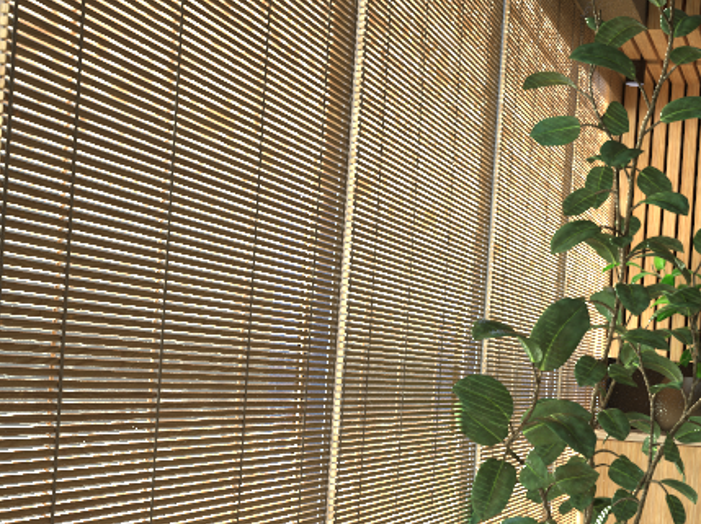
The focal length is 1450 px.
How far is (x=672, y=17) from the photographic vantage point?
425cm

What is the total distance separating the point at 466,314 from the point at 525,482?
0.56 meters

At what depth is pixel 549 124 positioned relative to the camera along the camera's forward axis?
192 inches

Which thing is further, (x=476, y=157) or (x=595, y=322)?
(x=595, y=322)

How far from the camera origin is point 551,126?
4.87 metres

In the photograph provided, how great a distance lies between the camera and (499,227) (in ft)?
16.1

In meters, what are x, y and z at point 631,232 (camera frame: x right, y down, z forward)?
(0.92, -0.10, 4.70)

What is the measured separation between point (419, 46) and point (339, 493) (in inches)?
48.2

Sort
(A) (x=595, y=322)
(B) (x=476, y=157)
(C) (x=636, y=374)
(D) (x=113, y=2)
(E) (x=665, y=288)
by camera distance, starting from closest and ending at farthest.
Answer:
(D) (x=113, y=2), (B) (x=476, y=157), (E) (x=665, y=288), (A) (x=595, y=322), (C) (x=636, y=374)

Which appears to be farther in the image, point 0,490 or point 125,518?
point 125,518

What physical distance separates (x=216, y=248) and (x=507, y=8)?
247cm

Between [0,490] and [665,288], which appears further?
[665,288]

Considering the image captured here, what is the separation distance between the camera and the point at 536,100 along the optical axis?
539 centimetres

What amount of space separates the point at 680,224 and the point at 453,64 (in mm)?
3464

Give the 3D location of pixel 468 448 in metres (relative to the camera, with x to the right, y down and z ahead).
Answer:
(0.37, 0.59, 4.57)

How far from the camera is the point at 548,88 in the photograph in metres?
5.58

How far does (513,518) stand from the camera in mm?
4803

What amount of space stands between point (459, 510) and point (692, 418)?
1136mm

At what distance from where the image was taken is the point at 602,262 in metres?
7.15

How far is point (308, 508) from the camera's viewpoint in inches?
124

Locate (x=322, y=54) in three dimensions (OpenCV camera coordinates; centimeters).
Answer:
(-5, -44, 315)

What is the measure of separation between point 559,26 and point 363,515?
281 cm

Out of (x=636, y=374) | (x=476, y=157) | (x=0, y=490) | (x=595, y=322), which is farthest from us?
(x=636, y=374)
